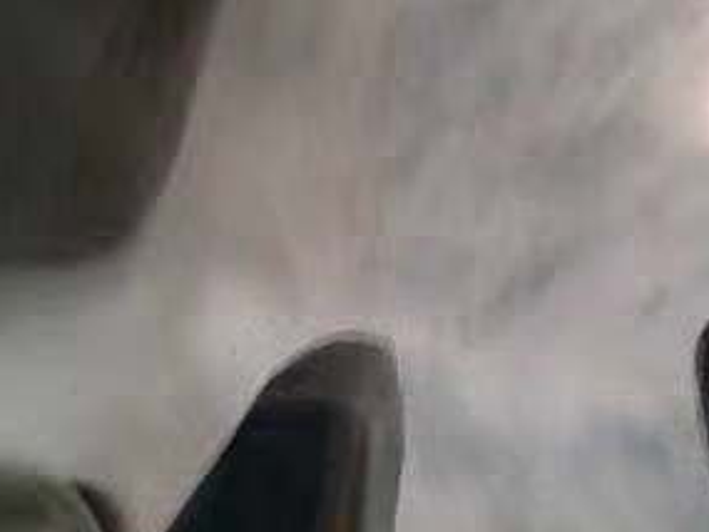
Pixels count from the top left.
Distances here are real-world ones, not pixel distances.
distance from point [396, 227] to point [665, 147] is roughly 0.202 meters
The distance separating point [113, 359] and point [466, 309] is roughly 0.231 meters.
Along the camera's viewing axis, point [299, 486] is 0.066 meters out.
In this image, the depth of point [396, 227] is roughly 0.666 meters.
Along the camera's viewing axis, point [426, 264] is 0.668 meters out.
A straight line from point [292, 137] to point [299, 486] would be 0.603 meters long.
Point [665, 147] is at a depth of 0.702 meters.
